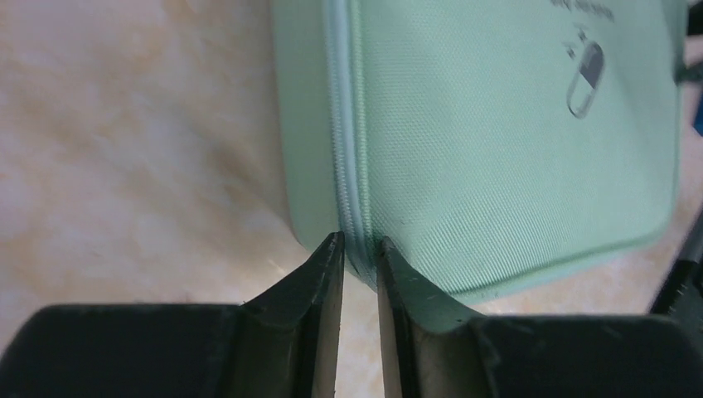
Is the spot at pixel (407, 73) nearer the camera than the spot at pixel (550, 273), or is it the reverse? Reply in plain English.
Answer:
Should be the spot at pixel (407, 73).
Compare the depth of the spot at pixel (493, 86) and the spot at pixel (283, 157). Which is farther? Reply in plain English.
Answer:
That would be the spot at pixel (283, 157).
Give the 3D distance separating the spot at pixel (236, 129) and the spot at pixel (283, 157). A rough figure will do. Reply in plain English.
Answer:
They're about 31 mm apart.
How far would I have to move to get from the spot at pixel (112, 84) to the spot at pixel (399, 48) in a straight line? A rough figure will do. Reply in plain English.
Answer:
Roughly 147 mm in a straight line.
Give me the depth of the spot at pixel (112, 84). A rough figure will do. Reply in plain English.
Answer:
About 180 mm from the camera.
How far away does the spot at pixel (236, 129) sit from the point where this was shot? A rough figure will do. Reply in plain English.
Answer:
Close to 207 mm.
